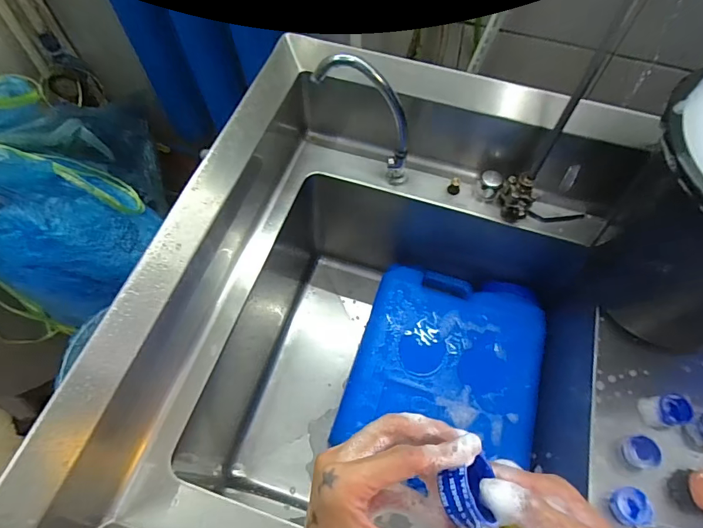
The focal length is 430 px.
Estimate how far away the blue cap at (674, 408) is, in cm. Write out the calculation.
Opposite edges: (659, 409), (693, 410)
Actual size: about 4.5 cm
Size in the image = sqrt((693 - 659)^2 + (410 - 409)^2) = 34 px
Distance = focal length * actual size / size in the image = 430 * 4.5 / 34 = 56.9 cm
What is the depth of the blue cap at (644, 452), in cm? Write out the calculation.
Opposite edges: (621, 452), (661, 452)
Actual size: about 5.1 cm
Size in the image = 661 - 621 = 40 px
Distance = focal length * actual size / size in the image = 430 * 5.1 / 40 = 54.8 cm
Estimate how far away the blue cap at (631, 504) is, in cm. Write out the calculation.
Opposite edges: (608, 507), (652, 508)
Actual size: about 5.2 cm
Size in the image = sqrt((652 - 608)^2 + (508 - 507)^2) = 44 px
Distance = focal length * actual size / size in the image = 430 * 5.2 / 44 = 50.8 cm
